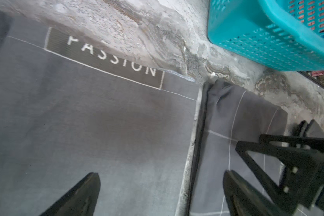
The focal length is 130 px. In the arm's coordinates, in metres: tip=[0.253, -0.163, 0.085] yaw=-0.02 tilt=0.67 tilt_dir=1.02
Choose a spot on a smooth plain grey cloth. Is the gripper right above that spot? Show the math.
Smooth plain grey cloth: at (78, 123)
Going straight down, the gripper lands at: (142, 152)
Offset right in the picture: about -0.066 m
Offset up in the picture: about 0.032 m
Picture right, in the arm's axes = (cos(yaw), sin(yaw)) = (cos(-0.02), sin(-0.02)) = (1.000, -0.020)
Picture up, in the arm's axes = (-sin(yaw), cos(yaw)) = (0.020, 1.000)
Move = offset right * picture right + offset up * picture up = -0.066 * (1.000, -0.020) + 0.032 * (0.020, 1.000) = (-0.065, 0.033) m
New position = tip + move = (0.253, -0.163) + (-0.065, 0.033) = (0.188, -0.130) m
Length of the move = sqrt((-0.065)^2 + 0.033^2) = 0.073 m
Lined up (within 0.02 m)? 0.073 >= 0.02, so no
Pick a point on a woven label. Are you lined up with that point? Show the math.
Woven label: at (107, 59)
Going straight down, the gripper lands at: (142, 152)
Offset right in the picture: about -0.042 m
Offset up in the picture: about 0.094 m
Picture right, in the arm's axes = (cos(yaw), sin(yaw)) = (cos(-0.02), sin(-0.02)) = (1.000, -0.020)
Picture up, in the arm's axes = (-sin(yaw), cos(yaw)) = (0.020, 1.000)
Move = offset right * picture right + offset up * picture up = -0.042 * (1.000, -0.020) + 0.094 * (0.020, 1.000) = (-0.040, 0.095) m
New position = tip + move = (0.253, -0.163) + (-0.040, 0.095) = (0.213, -0.068) m
Length of the move = sqrt((-0.040)^2 + 0.095^2) = 0.103 m
Lined up (within 0.02 m)? 0.103 >= 0.02, so no
